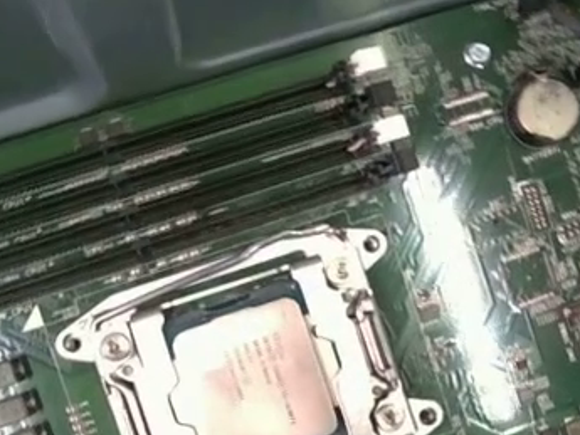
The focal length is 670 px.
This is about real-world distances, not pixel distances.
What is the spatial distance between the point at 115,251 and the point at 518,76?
0.137 metres

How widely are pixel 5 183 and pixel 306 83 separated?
9.3 cm

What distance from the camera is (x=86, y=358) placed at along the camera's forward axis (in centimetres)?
19.1

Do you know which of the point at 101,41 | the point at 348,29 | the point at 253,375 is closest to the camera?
the point at 101,41

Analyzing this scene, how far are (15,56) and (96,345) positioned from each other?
3.16 inches

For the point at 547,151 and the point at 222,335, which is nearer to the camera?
the point at 222,335

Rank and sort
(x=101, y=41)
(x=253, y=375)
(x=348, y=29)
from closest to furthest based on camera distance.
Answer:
(x=101, y=41)
(x=253, y=375)
(x=348, y=29)

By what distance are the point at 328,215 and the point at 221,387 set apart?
61 mm

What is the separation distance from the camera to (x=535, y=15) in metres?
0.222

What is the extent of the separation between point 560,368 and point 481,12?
116mm

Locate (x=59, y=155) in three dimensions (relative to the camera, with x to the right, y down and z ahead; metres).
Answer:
(-0.068, -0.018, 0.199)

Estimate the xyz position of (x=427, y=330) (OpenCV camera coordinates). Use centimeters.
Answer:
(4.3, 3.5, 20.5)

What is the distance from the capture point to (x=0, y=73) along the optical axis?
0.543 ft

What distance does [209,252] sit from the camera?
199 millimetres

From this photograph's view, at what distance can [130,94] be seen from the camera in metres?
0.201

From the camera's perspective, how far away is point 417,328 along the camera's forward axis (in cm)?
20.4

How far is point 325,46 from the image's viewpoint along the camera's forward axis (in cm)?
21.2

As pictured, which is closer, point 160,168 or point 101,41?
point 101,41

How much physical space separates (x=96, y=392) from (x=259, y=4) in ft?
0.383

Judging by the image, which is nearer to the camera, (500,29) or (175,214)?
(175,214)

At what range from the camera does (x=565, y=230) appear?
0.702 feet

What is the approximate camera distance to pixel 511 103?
0.699ft

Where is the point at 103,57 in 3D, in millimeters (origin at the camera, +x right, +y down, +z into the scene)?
(-47, -40, 174)
